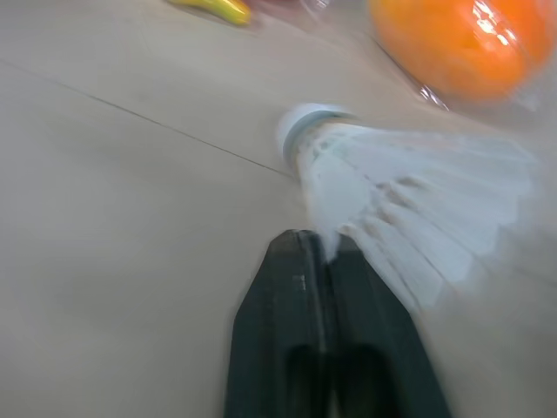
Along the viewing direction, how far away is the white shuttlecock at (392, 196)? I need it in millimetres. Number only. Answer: 109
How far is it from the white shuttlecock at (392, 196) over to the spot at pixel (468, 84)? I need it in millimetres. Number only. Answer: 77
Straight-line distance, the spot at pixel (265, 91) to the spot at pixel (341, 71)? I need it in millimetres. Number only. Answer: 44
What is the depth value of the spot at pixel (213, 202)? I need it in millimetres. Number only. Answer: 106
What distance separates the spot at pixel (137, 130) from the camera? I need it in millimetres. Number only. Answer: 125
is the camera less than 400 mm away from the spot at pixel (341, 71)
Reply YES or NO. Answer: YES
